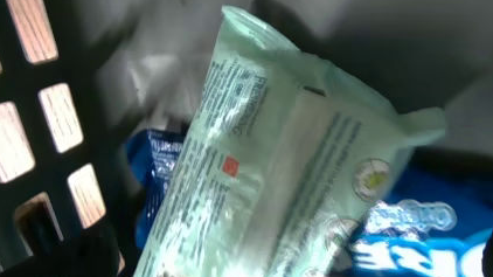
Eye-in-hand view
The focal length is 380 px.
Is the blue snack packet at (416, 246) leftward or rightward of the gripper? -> I'm going with right.
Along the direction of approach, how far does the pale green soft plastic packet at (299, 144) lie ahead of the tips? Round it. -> Something like 0.03 meters.
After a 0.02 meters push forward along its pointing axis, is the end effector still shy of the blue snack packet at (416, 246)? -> yep
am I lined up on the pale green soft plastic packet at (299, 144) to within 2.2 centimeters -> yep
